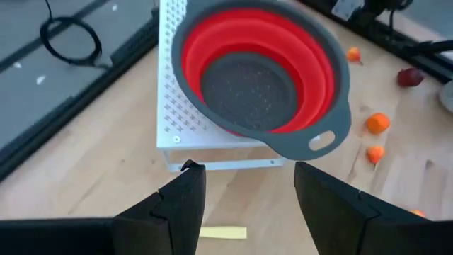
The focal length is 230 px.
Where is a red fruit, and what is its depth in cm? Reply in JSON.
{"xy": [411, 76], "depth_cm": 54.2}
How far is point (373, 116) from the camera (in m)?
0.485
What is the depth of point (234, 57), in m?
0.339
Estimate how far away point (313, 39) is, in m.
0.295
